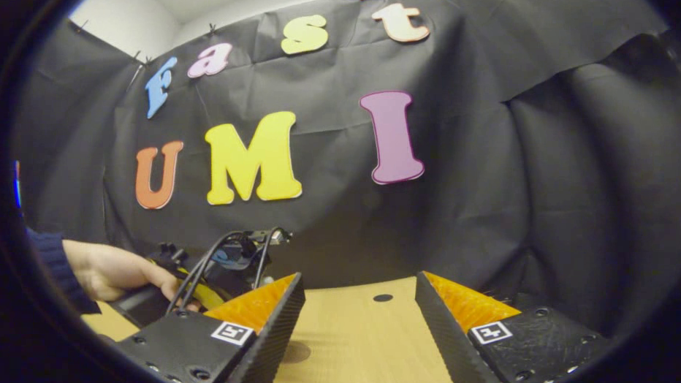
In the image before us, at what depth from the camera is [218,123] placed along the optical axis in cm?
76.1

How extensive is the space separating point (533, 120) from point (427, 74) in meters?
0.370

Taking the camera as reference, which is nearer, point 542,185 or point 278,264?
point 542,185

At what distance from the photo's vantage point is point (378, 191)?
2.182 ft

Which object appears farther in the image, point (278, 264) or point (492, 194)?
point (278, 264)

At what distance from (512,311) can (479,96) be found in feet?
2.351

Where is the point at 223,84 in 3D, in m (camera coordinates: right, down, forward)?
(-0.495, -0.478, 0.777)

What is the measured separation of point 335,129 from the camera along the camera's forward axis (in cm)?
68.4

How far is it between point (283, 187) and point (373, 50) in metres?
0.629

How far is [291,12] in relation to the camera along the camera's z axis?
776mm

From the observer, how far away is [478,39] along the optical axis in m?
0.523

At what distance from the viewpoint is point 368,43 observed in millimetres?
701

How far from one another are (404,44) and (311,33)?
1.287 ft

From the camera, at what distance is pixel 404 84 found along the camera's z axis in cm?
63.4

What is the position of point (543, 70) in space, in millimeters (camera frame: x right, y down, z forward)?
(504, -331, 333)

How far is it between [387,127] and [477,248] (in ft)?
1.635

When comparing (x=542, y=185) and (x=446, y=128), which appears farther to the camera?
(x=446, y=128)

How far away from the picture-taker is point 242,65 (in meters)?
0.786

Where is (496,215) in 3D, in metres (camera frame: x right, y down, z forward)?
(0.454, 0.091, 0.573)

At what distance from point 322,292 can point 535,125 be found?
84.7 cm

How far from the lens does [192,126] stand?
2.566ft
